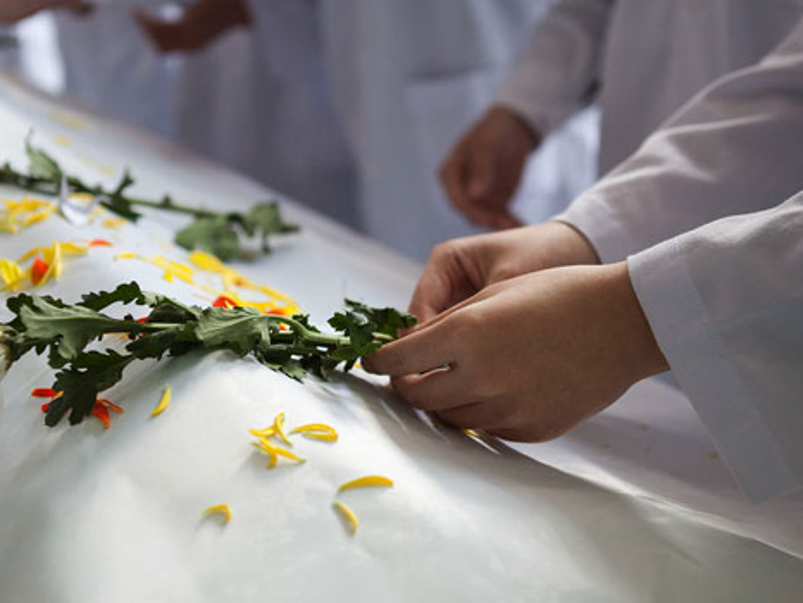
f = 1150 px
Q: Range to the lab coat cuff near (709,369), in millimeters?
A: 612mm
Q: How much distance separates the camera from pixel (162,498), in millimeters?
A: 543mm
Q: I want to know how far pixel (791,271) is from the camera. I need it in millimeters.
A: 594mm
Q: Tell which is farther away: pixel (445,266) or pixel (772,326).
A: pixel (445,266)
